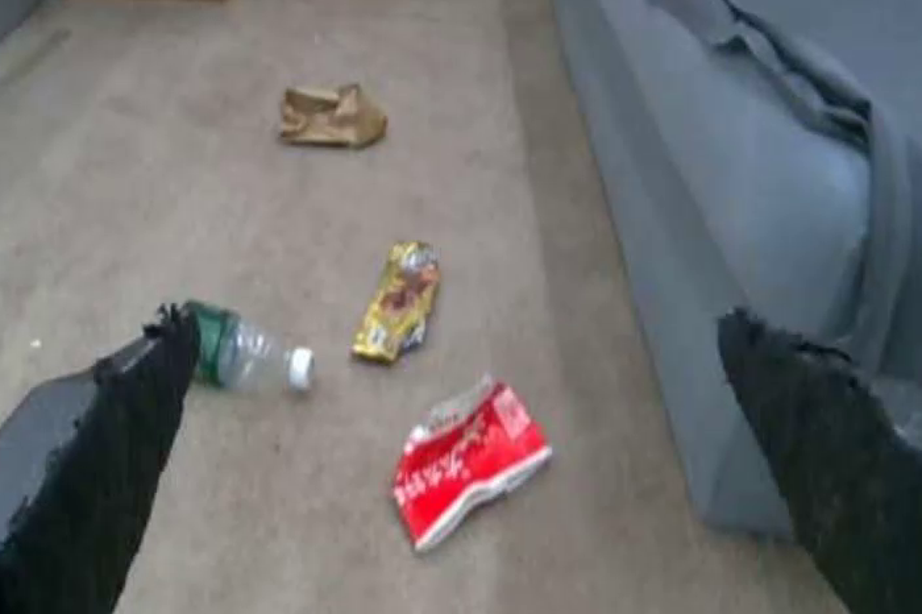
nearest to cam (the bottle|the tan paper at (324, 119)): the bottle
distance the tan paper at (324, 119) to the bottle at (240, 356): 47.2 cm
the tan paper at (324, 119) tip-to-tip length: 17.7 cm
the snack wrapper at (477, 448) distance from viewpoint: 63.6 cm
